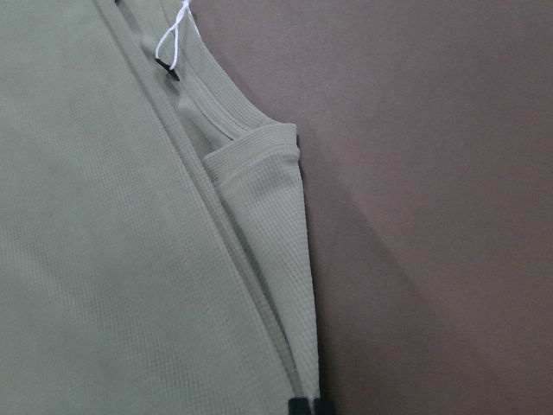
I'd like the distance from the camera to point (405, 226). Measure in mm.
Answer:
About 207 millimetres.
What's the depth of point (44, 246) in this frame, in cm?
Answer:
I'd estimate 24.0 centimetres.
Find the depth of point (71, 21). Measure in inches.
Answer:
11.4 inches, roughly.
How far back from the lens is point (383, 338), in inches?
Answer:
Depth: 7.6 inches.
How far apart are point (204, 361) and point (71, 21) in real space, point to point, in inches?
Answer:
Around 10.2 inches.
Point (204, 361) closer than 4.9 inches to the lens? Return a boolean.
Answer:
false
